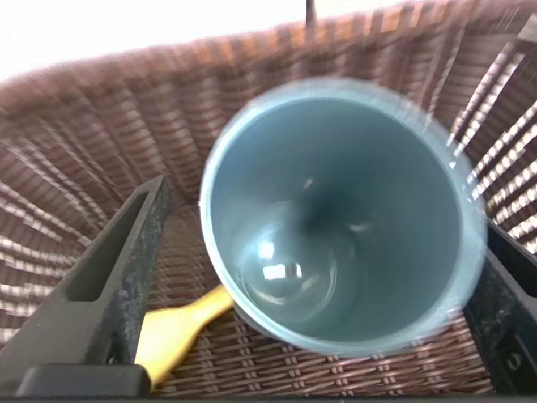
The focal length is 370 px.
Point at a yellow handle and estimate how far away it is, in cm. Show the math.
Pixel: (169, 335)
Edge pixels: (158, 309), (193, 343)
Size in pixels = √((193 - 158)² + (343 - 309)²) = 49 px
Real size ≈ 2.6 cm
Distance from the camera = focal length × real size / size in pixels = 370 × 2.6 / 49 = 19.6 cm
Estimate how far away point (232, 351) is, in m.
0.19
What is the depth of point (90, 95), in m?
0.16
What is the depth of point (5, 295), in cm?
17.0
